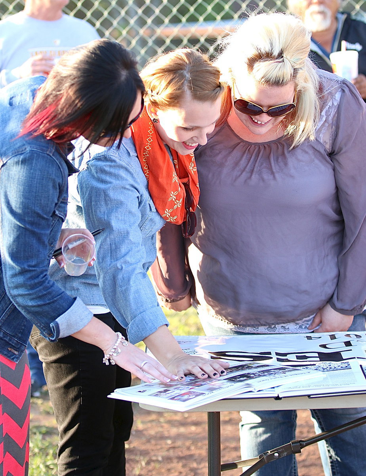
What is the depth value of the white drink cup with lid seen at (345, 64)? 115.3 inches
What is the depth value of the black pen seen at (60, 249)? 77.9 inches
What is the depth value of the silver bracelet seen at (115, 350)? 74.3 inches
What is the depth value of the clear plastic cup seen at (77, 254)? 77.8 inches
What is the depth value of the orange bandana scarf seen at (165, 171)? 83.0 inches
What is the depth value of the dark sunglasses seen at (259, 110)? 84.7 inches
